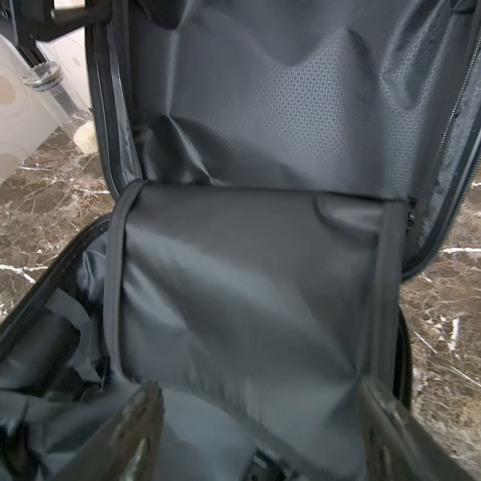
Operator: Tell me the horizontal and vertical moves to align the end effector with the flat-lying suitcase located at column 291, row 124. In meters, please.
Robot: right 0.024, then up 0.067
Operator: How far ahead along the tool axis is the flat-lying suitcase located at column 291, row 124 from the TCP (meters)?
Robot: 0.173
